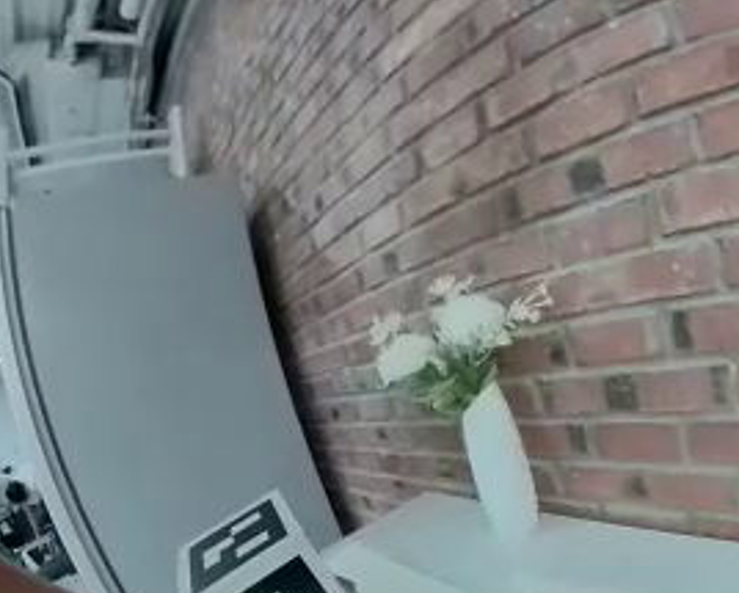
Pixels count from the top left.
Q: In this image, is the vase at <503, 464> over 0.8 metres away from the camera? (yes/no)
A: no
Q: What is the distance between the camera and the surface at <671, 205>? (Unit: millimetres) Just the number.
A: 317
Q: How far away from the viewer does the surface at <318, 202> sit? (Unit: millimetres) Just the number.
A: 879
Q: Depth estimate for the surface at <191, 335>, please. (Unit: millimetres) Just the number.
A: 925
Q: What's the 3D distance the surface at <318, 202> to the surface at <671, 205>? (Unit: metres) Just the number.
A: 0.671
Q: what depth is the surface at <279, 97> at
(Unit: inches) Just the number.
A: 39.0
